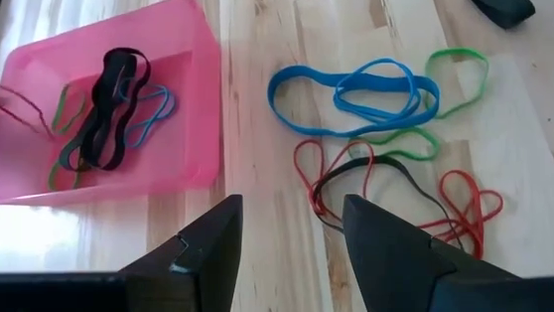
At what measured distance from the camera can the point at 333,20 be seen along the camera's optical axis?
331mm

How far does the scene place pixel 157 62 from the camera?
383 mm

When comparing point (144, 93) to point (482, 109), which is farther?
point (144, 93)

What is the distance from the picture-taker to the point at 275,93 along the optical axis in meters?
0.32

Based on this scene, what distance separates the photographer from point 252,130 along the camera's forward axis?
12.54 inches

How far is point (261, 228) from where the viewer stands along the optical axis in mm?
286

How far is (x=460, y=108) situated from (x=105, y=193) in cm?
32.4

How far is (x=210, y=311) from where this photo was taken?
2.63 inches

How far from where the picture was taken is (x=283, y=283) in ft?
0.87

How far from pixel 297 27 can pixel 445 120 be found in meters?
0.18

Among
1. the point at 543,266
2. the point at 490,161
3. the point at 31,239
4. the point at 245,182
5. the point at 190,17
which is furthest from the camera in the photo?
the point at 31,239

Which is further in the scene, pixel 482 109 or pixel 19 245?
pixel 19 245

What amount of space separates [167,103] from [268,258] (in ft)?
0.67

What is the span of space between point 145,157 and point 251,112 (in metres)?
0.13

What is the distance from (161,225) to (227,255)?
0.26 metres

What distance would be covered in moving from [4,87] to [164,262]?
437 millimetres

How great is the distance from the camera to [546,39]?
0.870ft

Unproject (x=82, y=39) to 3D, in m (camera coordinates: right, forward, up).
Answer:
(-0.218, 0.353, 0.131)

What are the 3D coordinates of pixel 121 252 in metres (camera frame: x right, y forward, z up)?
(-0.157, 0.320, -0.098)

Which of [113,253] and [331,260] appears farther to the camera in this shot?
[113,253]

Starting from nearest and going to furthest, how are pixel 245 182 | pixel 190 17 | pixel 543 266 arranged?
pixel 543 266, pixel 245 182, pixel 190 17

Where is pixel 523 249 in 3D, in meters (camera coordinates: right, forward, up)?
(0.172, 0.226, -0.065)

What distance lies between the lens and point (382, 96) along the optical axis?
29.1 centimetres
